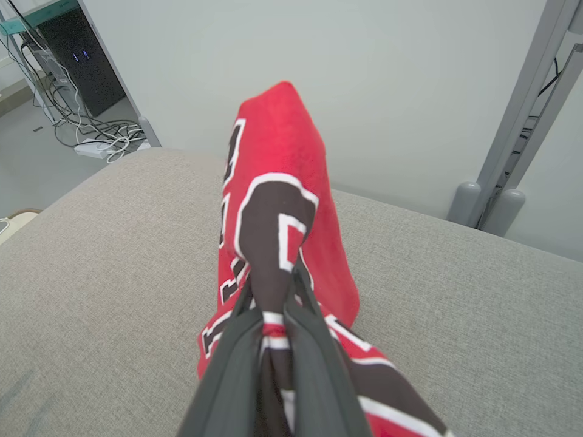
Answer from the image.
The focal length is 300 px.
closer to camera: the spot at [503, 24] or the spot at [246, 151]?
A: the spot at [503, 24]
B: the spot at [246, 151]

B

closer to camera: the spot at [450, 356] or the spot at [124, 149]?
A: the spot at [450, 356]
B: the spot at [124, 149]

A

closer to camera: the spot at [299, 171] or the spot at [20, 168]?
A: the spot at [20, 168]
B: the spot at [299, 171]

B

